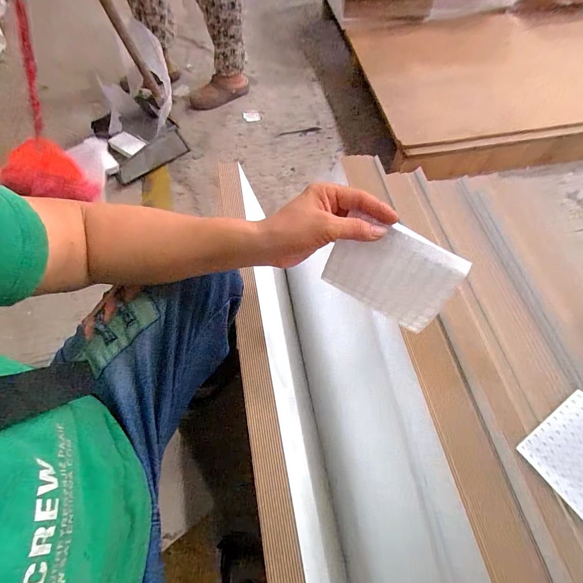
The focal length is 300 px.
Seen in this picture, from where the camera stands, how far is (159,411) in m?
0.365

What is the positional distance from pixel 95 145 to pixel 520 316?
52.70 inches

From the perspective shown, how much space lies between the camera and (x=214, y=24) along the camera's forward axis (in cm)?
101.7

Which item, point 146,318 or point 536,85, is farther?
point 536,85

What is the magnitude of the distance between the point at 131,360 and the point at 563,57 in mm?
1718

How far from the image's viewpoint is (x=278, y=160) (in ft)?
3.496

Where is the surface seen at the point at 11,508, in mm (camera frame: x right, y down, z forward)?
(-148, 114, 159)

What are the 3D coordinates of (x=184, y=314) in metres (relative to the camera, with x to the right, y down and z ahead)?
(-0.128, 0.028, 0.358)

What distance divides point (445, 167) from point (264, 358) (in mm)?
915

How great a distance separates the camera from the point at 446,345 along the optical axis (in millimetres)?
433

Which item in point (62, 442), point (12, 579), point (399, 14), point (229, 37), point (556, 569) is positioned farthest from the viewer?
point (399, 14)

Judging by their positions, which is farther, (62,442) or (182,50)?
(182,50)

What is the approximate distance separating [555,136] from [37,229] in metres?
1.275

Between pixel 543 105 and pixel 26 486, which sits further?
pixel 543 105

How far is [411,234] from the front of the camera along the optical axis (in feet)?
0.948

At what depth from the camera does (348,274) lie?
0.322m

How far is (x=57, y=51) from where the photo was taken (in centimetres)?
126.7

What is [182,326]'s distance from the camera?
362 mm

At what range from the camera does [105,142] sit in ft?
3.519

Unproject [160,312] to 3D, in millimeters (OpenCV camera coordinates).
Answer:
(-151, 24, 347)

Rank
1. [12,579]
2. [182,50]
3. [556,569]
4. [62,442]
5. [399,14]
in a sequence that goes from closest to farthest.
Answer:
[12,579] → [62,442] → [556,569] → [399,14] → [182,50]

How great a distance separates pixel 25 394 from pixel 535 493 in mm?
527

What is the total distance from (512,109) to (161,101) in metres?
1.406
